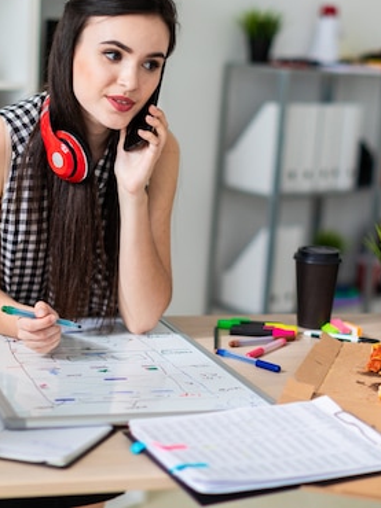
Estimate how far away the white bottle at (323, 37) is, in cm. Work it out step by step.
Edges: (325, 3), (324, 64)
Actual size across the view: about 23.2 cm
Size in the image = sqrt((325 - 324)^2 + (64 - 3)^2) = 61 px
Focal length: about 1000 px
Distance = focal length * actual size / size in the image = 1000 * 23.2 / 61 = 380.3 cm
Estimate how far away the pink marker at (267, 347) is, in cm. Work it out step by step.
Edges: (247, 356), (287, 340)
Actual size across the view: about 7.5 cm
Size in the image = sqrt((287 - 247)^2 + (356 - 340)^2) = 43 px
Distance = focal length * actual size / size in the image = 1000 * 7.5 / 43 = 174.4 cm
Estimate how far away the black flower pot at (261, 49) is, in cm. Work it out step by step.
Edges: (260, 37), (260, 63)
Actual size across the view: about 9.5 cm
Size in the image = 63 - 37 = 26 px
Distance = focal length * actual size / size in the image = 1000 * 9.5 / 26 = 365.4 cm
